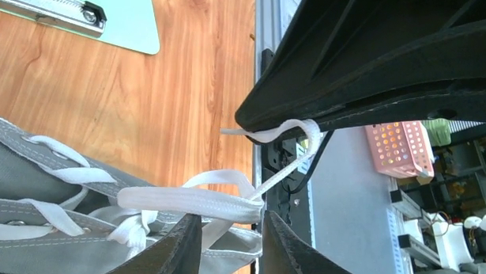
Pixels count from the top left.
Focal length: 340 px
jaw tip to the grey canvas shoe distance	10.9 cm
